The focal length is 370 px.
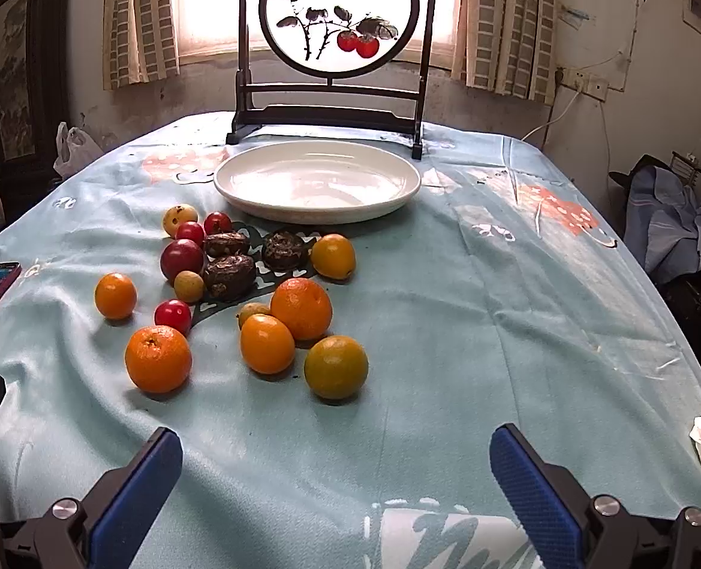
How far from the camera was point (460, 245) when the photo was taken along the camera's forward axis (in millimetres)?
379

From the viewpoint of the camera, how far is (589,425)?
20.2cm

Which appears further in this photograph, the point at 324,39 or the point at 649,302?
the point at 324,39

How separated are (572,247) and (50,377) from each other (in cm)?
54.8

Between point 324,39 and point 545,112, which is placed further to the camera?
point 545,112

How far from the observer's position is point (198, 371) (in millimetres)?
231

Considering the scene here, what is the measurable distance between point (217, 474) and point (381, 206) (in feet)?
0.965

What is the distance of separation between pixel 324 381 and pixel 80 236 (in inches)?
14.85

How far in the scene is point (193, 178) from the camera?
1.631ft

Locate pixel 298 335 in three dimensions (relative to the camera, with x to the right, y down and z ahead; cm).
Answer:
(-3.5, 3.5, 24.7)

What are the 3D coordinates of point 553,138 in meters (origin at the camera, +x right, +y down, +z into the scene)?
(0.733, -0.549, 1.124)

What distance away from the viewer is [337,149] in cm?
54.4

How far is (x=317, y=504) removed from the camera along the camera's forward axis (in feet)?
0.484

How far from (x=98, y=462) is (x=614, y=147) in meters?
1.626

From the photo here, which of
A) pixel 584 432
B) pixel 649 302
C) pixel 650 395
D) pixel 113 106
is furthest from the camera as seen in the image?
pixel 113 106

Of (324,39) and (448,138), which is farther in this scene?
(448,138)

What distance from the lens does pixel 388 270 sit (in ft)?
1.101

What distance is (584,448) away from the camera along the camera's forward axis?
0.190m

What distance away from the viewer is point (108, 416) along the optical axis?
7.01 inches

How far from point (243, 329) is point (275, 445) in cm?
7.9

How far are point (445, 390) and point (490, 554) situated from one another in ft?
0.376

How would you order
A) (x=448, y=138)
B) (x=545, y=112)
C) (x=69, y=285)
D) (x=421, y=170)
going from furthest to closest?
(x=545, y=112)
(x=448, y=138)
(x=421, y=170)
(x=69, y=285)

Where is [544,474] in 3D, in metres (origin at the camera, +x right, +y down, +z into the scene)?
(0.050, 0.047, 0.075)
